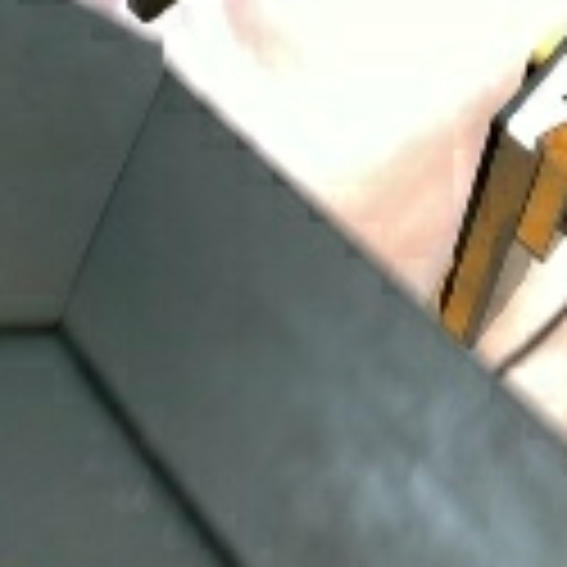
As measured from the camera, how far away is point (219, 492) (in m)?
0.468

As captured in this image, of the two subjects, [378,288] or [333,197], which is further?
[333,197]

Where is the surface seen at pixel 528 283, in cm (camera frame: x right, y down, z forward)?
(20.4, 0.0, 59.8)

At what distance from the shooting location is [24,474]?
410 mm

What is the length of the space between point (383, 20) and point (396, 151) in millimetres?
98

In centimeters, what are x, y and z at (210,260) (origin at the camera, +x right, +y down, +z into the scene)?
(-5.7, -1.3, 55.3)

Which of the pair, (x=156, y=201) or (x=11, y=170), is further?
(x=156, y=201)

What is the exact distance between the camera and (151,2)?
0.149 m

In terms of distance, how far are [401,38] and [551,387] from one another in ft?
0.867

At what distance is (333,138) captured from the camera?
2.198ft

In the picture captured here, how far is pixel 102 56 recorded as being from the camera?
58.9 centimetres

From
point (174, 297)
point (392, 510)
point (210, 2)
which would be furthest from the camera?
point (210, 2)

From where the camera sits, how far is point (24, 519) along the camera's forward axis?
1.262ft

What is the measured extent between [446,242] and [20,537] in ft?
1.300

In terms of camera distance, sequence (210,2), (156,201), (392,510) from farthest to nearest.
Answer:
(210,2) → (156,201) → (392,510)

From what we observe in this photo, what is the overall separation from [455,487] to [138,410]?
219 mm

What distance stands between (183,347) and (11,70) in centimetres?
19.7

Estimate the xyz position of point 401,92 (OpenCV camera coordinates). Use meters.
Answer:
(0.106, -0.129, 0.641)

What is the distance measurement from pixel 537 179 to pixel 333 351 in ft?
1.344

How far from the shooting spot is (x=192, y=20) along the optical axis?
77.0 cm

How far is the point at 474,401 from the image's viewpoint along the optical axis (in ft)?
1.630

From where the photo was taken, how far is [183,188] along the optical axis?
586mm
